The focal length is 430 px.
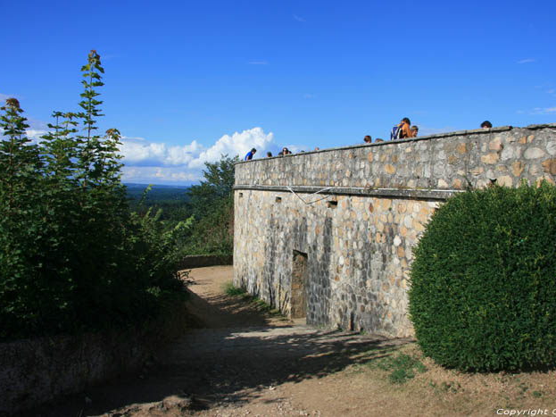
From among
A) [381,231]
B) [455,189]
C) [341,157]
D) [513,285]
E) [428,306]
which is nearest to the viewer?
[513,285]

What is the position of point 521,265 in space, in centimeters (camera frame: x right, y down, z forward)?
(218, 51, 379)

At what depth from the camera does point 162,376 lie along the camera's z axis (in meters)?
5.20

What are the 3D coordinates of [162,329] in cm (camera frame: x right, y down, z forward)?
(-157, 165, 595)

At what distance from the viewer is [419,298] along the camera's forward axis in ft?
15.5

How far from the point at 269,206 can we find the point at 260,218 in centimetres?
98

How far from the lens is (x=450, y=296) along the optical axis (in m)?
4.30

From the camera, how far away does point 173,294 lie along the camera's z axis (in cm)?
739

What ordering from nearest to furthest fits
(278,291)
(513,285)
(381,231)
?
(513,285), (381,231), (278,291)

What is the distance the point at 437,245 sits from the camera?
450cm

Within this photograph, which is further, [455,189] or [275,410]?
[455,189]

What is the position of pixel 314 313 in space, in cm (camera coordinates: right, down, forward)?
(86, 246, 1003)

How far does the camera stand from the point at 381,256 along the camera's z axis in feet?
24.4

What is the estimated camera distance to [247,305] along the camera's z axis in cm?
1330

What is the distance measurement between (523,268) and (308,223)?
6739 mm

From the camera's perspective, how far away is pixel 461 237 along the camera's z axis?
425 centimetres

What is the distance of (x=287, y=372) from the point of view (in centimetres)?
554

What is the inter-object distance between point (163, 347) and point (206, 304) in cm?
755

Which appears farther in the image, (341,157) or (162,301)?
(341,157)

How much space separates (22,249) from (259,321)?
7940 millimetres

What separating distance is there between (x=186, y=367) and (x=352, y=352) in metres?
2.36

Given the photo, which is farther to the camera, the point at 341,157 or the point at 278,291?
the point at 278,291

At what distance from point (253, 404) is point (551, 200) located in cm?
355
